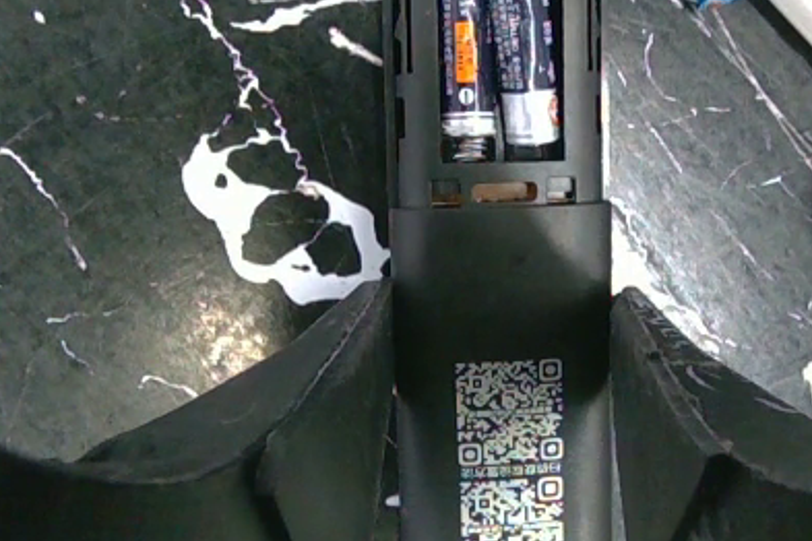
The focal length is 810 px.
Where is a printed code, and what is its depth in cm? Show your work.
Position in the image: (509, 401)
Endpoints: (462, 471), (561, 468)
Apparent size = √((561 - 462)² + (471 - 468)²) = 99 px
Actual size ≈ 1.7 cm
Depth = focal length × actual size / apparent size = 810 × 1.7 / 99 = 13.9 cm
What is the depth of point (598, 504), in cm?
13.9
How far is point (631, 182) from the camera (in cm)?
15.8
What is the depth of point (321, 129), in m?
0.148
